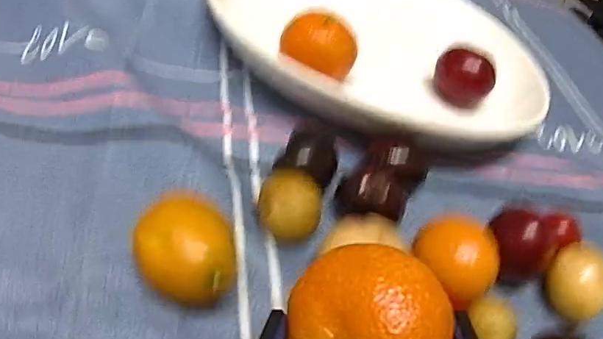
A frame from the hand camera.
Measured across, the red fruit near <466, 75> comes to 3.9 centimetres.
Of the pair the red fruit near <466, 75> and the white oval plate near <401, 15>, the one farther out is the white oval plate.
